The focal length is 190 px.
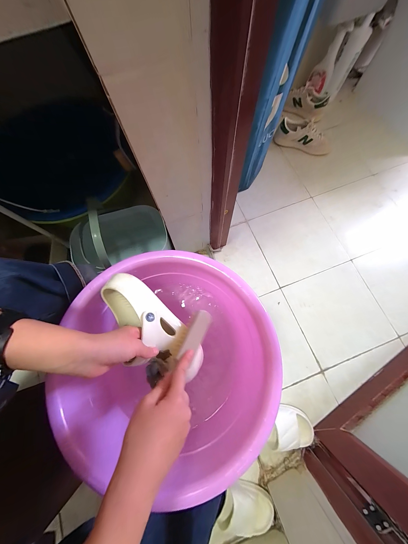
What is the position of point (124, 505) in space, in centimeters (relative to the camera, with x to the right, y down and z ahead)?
(-7.5, 21.8, 17.4)

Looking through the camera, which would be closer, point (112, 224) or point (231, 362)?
point (231, 362)

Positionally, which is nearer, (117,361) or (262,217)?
(117,361)

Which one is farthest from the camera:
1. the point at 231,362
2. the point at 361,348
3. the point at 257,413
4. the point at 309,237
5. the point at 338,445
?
the point at 309,237

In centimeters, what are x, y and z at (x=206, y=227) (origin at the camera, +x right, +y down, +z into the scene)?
(0.8, -14.0, 58.5)

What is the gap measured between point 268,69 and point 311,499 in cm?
99.8

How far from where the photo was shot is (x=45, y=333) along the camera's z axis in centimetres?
22.1

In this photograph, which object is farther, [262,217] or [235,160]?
[262,217]

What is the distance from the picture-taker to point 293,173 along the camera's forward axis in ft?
2.686

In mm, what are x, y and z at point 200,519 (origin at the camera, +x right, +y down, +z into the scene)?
(-7, 422, 318)

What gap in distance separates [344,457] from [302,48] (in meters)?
0.946

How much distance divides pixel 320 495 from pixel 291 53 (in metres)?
1.011

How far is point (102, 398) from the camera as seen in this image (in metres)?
0.390

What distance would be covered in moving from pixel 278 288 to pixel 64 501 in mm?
831

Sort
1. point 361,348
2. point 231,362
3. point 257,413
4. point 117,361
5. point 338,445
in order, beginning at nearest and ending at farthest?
point 117,361, point 257,413, point 231,362, point 338,445, point 361,348

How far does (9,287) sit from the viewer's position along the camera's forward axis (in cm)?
28.3

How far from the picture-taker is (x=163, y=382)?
0.899 ft

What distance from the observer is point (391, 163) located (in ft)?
2.756

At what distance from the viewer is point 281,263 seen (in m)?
0.724

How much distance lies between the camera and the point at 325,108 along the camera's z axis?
90.9 cm

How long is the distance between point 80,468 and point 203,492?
20.5cm

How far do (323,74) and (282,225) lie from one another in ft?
2.456

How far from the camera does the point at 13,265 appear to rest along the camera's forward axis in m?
0.299
